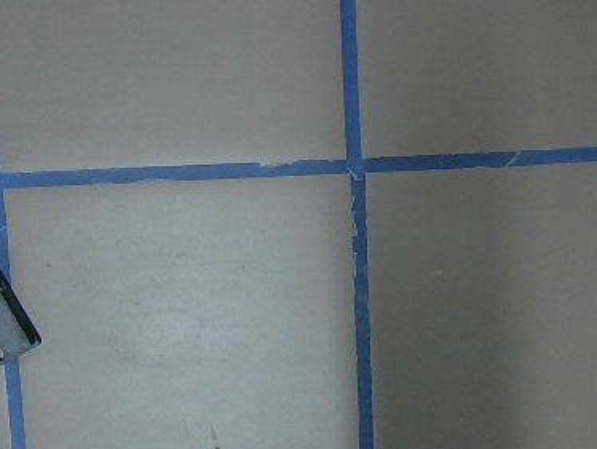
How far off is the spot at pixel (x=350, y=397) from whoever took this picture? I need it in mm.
516 mm or so.

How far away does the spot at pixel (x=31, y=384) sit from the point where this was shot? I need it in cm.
51.9 cm from the camera.

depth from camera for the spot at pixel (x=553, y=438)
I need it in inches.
Approximately 20.6 in.

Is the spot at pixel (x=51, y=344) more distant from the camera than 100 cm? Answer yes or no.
no

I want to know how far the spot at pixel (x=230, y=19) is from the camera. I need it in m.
The depth is 0.473 m.

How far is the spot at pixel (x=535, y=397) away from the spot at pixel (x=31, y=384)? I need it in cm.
Roughly 35.1 cm.

